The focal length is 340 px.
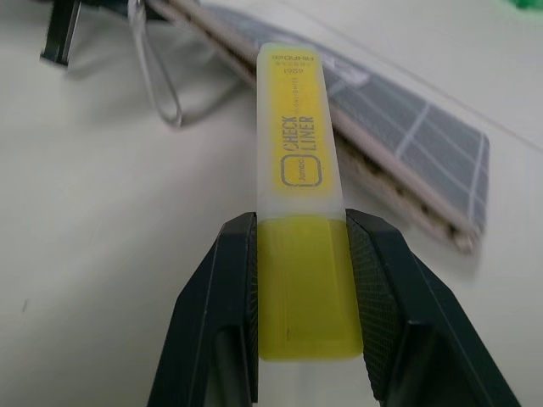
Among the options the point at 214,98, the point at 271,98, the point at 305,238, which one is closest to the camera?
the point at 305,238

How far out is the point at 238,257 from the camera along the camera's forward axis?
0.072 meters

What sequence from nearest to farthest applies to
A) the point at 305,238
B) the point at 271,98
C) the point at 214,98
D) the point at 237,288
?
the point at 237,288 → the point at 305,238 → the point at 271,98 → the point at 214,98

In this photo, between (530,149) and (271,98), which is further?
(530,149)

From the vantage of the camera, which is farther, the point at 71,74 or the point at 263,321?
the point at 71,74

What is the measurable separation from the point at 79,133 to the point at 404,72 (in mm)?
254

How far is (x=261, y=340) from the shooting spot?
0.075 m

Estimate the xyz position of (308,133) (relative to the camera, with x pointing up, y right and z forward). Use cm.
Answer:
(2.3, 1.3, 10.9)

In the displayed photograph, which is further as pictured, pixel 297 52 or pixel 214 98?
pixel 214 98

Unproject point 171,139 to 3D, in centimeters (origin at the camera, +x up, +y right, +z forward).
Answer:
(3.8, -5.6, 19.7)

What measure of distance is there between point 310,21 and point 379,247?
309 mm

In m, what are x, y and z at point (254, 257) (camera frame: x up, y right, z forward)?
(-0.013, -0.003, 0.079)

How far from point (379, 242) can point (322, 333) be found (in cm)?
2.4

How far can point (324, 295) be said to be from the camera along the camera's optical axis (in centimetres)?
7.8

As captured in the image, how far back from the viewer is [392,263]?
0.220 feet

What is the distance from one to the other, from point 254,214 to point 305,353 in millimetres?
40

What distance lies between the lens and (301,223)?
0.088m

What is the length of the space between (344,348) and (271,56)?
0.351 ft

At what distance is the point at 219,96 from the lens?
8.50 inches

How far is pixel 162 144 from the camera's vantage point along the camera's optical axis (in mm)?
194

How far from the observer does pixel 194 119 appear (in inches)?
8.10

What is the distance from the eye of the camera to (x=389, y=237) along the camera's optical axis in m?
0.075

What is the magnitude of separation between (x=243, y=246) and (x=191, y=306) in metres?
0.019
